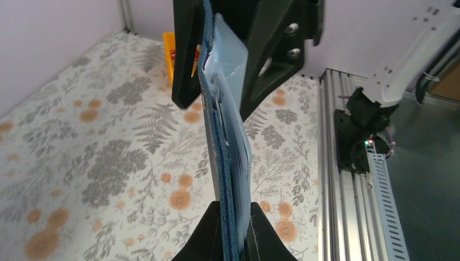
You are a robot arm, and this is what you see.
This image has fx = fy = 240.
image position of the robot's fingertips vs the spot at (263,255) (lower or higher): higher
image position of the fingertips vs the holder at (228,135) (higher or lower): lower
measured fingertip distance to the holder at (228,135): 0.037 m
